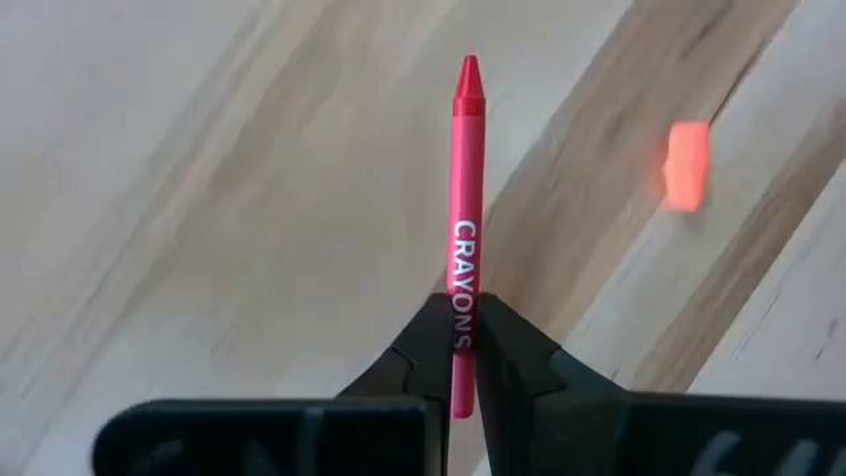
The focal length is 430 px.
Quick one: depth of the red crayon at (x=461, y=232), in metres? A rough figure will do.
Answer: Roughly 0.10 metres
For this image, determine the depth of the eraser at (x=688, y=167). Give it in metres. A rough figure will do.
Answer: Roughly 0.13 metres
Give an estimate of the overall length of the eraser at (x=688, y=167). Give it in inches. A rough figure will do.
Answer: Roughly 1 inch
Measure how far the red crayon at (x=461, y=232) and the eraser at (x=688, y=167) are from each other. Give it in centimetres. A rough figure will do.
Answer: Roughly 8 centimetres
